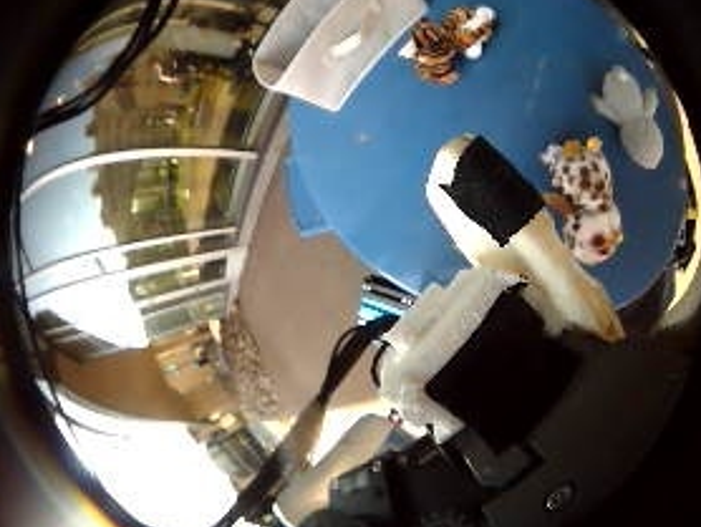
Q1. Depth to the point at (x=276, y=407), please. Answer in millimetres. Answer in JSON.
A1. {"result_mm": 4075}

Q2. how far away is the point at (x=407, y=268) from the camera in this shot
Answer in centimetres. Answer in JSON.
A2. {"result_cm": 35}

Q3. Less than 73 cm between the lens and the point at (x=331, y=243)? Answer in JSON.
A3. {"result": false}

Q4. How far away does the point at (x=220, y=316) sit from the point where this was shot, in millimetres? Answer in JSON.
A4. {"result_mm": 3981}

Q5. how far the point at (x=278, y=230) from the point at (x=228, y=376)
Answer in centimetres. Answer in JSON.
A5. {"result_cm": 653}

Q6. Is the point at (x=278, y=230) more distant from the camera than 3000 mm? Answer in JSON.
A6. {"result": false}

